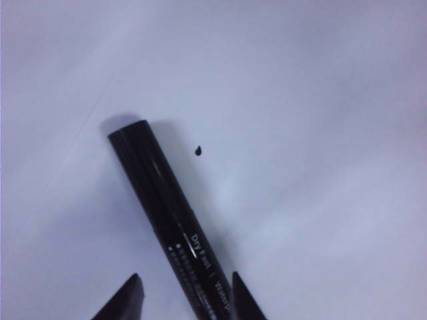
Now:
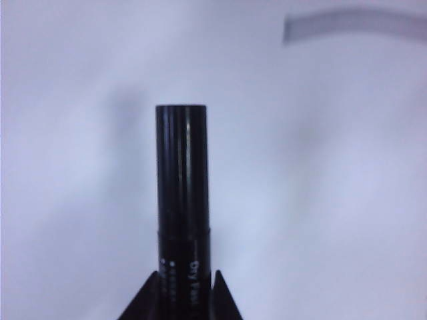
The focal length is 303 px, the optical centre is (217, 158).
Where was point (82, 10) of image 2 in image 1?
out of view
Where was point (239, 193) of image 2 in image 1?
[278, 83]
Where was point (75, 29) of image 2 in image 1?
out of view
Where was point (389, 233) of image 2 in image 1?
out of view
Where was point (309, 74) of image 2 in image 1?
out of view
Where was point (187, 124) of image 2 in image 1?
moved
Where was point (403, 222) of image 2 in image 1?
out of view
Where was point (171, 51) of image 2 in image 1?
out of view
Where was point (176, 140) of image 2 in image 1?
moved
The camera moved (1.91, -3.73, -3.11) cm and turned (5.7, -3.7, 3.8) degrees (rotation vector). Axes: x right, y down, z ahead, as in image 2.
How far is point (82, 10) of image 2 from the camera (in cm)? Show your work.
Same point in image 1: out of view, so can't triangulate
Depth ≈ 14.6 cm
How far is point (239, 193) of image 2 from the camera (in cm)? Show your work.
Same point in image 1: (278, 83)
Lens distortion: small
Corrected for the turn = (278, 83) rotated by (-5.7, 3.7, -3.8) degrees = (293, 109)
Parallax in y = 109 - 193 = -84 px
Pixels from centre = 109 - 158 = -49 px
Depth = (focal length * move down - pixels from centre * move ahead) / parallax = (303 * (-3.73) - (-49) * (-3.11)) / (-84) = (-1130.19 - 152.39) / (-84) = -1282.58 / (-84) = 15.3 cm
